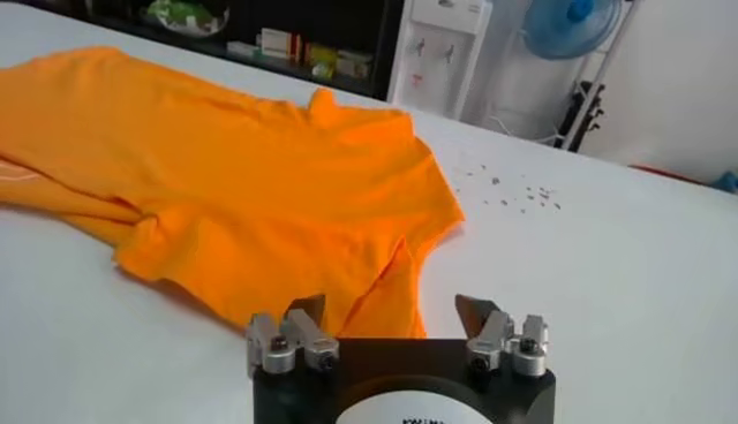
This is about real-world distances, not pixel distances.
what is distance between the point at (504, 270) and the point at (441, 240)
5.7 cm

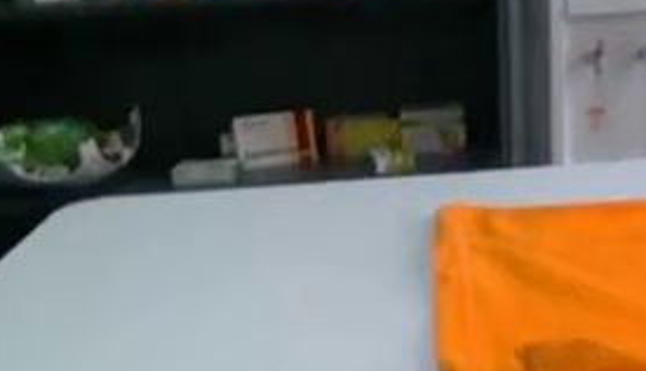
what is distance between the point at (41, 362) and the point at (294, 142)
143.6 cm

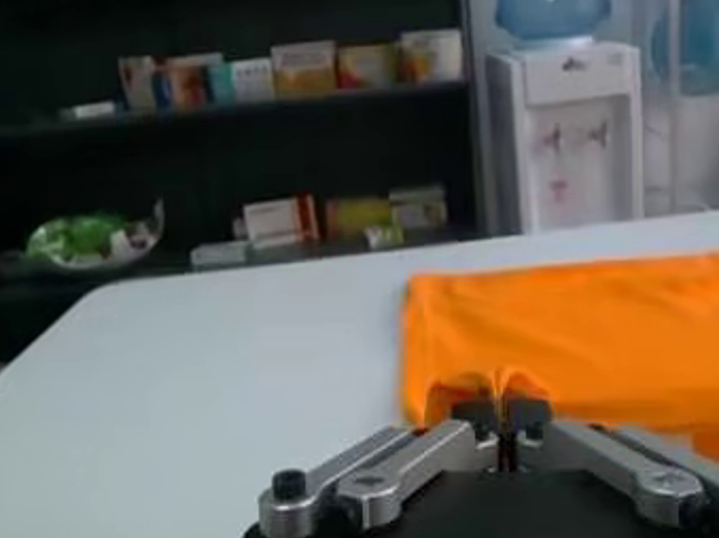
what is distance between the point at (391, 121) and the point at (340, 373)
148.0 cm

